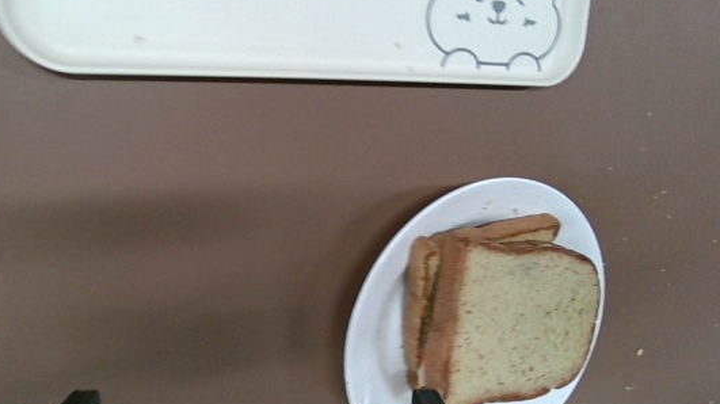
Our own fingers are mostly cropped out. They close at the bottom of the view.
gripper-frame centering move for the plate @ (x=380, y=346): Right by 7.3 cm, then down by 5.6 cm
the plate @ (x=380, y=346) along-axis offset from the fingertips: 19.8 cm
